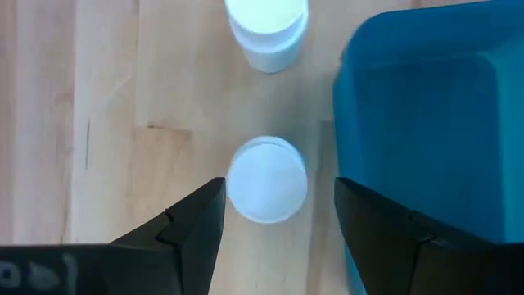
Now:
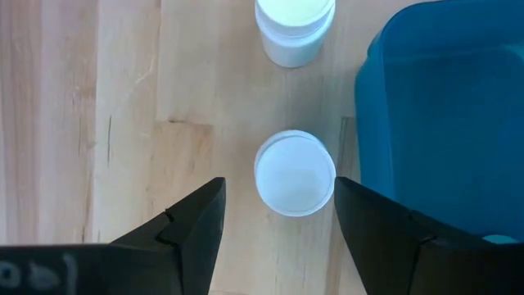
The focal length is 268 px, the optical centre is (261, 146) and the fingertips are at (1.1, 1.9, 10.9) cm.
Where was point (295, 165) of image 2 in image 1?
[266, 172]
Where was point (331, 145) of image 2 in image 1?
[307, 149]
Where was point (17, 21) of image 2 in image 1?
out of view
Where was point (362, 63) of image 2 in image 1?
[335, 68]
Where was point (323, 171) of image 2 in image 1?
[296, 178]
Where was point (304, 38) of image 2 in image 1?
[279, 45]
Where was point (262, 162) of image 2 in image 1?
[234, 169]
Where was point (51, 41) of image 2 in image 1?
[27, 46]
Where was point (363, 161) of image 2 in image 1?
[339, 165]
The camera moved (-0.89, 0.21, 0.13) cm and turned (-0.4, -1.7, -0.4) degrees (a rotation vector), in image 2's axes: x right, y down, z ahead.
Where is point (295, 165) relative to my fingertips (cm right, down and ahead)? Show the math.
Same point in image 1: (266, 172)
Lens distortion: small
With the camera's turn undone = (266, 172) rotated by (0.4, 1.7, 0.4) degrees = (274, 170)
Parallax in x = 274 − 295 = -21 px
Pixels from centre = 274 − 261 = 13 px
Depth = (focal length × move right − pixels from centre × move ahead) ÷ parallax = (268 × (-0.89) − 13 × 0.13) ÷ (-21) = (-238.52 − 1.69) ÷ (-21) = -240.21 ÷ (-21) = 11.4 cm
Right of the camera = (x − centre x) × depth ÷ focal length = (295 − 261) × 11.4 ÷ 268 = 1.4 cm
Down from the camera = (y − centre y) × depth ÷ focal length = (165 − 146) × 11.4 ÷ 268 = 0.8 cm
From the fingertips = (right, down, depth) − fingertips = (1.4, 0.8, 11.4) − (1.1, 1.9, 10.9) = (0.3, -1.1, 0.5) cm
If I closed now, would that point be between the fingertips? maybe
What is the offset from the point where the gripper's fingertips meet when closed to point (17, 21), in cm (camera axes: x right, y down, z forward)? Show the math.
Same point in image 1: out of view, so can't triangulate
Depth by eye ≈ 19.3 cm
Right of the camera ≈ -17.8 cm
Down from the camera ≈ -9.1 cm
From the fingertips = (right, down, depth) − fingertips = (-17.8, -9.1, 19.3) − (1.1, 1.9, 10.9) = (-18.9, -11.0, 8.4) cm
If I closed now, would that point be between the fingertips? no
